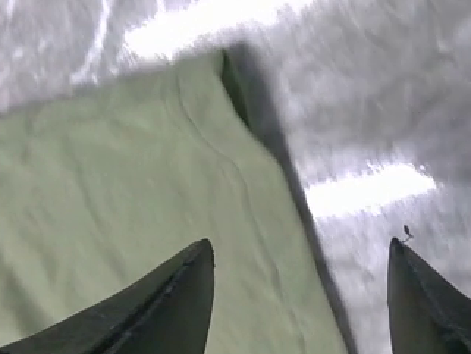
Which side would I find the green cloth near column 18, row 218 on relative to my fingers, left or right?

left

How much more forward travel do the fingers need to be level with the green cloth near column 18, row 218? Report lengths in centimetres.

6

